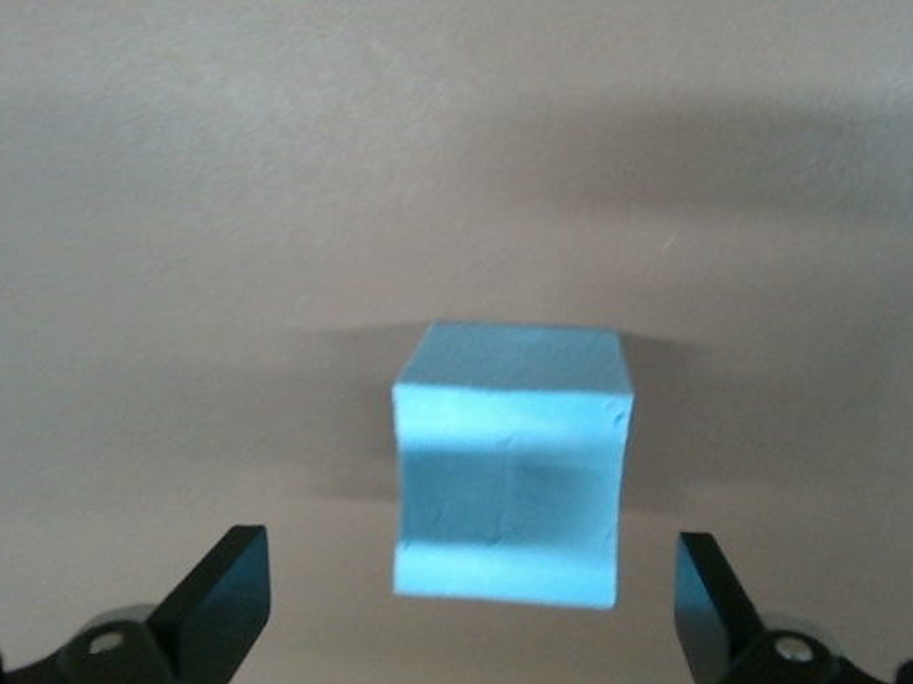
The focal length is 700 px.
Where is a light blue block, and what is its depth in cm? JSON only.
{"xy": [511, 467], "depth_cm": 17.0}
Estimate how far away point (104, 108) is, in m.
0.211
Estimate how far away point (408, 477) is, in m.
0.172
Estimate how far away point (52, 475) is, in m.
0.244
